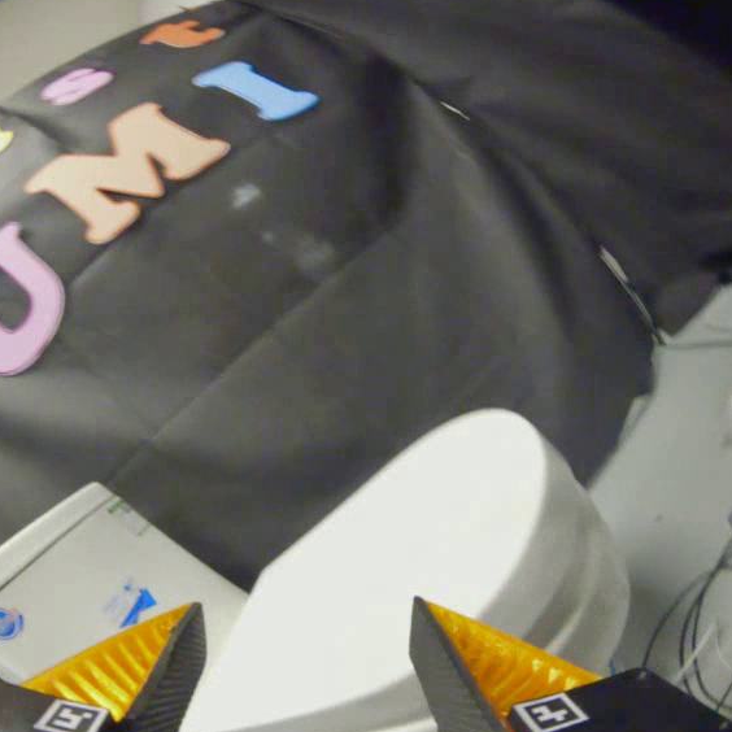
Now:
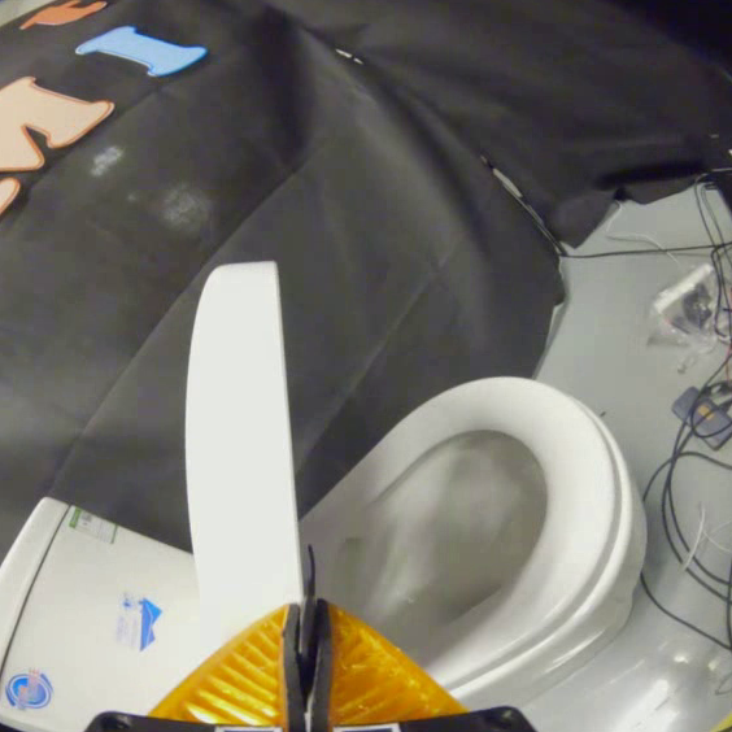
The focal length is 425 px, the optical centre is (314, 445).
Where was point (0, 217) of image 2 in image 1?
[118, 235]
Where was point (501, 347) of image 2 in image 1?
[568, 436]
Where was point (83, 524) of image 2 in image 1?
[120, 513]
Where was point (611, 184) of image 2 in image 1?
[716, 265]
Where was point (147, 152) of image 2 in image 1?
[254, 195]
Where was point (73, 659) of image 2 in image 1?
[52, 614]
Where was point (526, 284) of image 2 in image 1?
[606, 371]
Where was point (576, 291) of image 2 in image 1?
[664, 384]
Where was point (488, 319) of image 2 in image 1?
[560, 405]
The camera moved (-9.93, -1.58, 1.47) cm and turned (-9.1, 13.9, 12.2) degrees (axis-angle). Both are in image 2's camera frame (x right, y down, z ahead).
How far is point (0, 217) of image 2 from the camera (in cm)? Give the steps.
Same point in image 1: (118, 235)
Lens distortion: too large to triangulate
Estimated depth ≈ 46.7 cm
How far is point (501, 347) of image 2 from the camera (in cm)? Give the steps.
Same point in image 1: (568, 436)
Lens distortion: too large to triangulate
Estimated depth ≈ 86.7 cm
